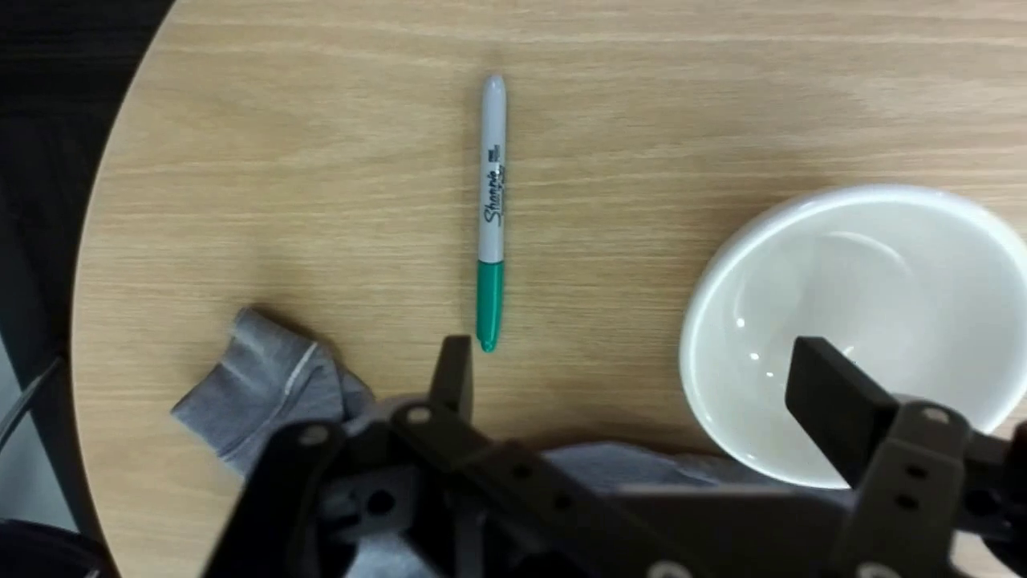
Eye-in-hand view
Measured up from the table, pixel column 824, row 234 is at 0.0 inches.
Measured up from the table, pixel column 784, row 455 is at 2.4 inches.
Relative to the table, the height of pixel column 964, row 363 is 1.4 inches.
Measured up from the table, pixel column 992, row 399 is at 2.0 inches.
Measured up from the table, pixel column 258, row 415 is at 0.7 inches.
